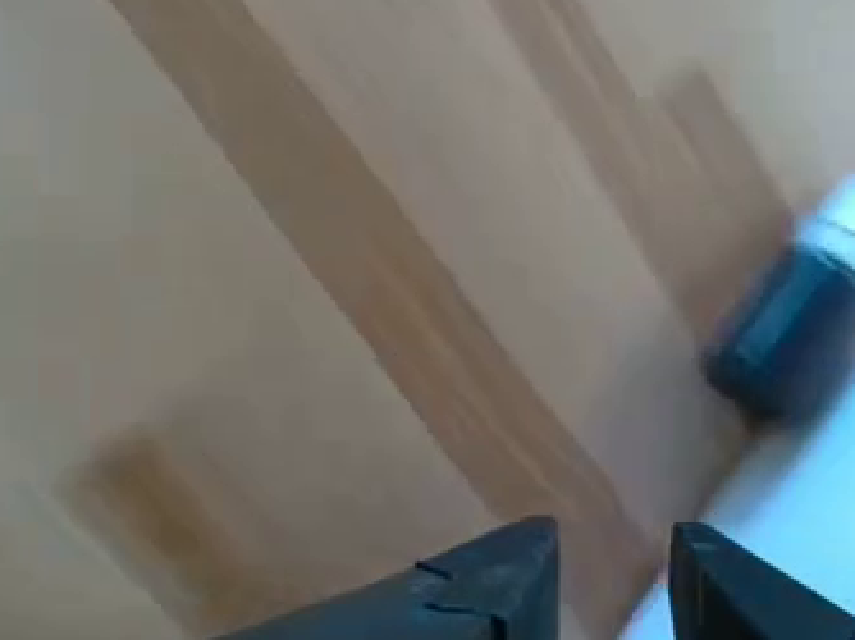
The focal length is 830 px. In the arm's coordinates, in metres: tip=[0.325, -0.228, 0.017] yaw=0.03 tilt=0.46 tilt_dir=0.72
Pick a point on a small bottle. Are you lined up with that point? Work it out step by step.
Small bottle: pixel (782, 357)
Spot straight below the gripper: (557, 518)
Gap right in the image ≈ 0.032 m
Gap up in the image ≈ 0.026 m
Image right, in the arm's axes = (cos(yaw), sin(yaw)) = (cos(0.03), sin(0.03)) = (1.000, 0.030)
Image up, in the arm's axes = (-sin(yaw), cos(yaw)) = (-0.030, 1.000)
Move = gap right × image right + gap up × image up = 0.032 × (1.000, 0.030) + 0.026 × (-0.030, 1.000) = (0.031, 0.027) m
Goal = tip + move = (0.325, -0.228) + (0.031, 0.027) = (0.356, -0.201) m
Length of the move = √(0.031² + 0.027²) = 0.041 m
Lined up (within 0.02 m)? 0.041 ≥ 0.02, so no
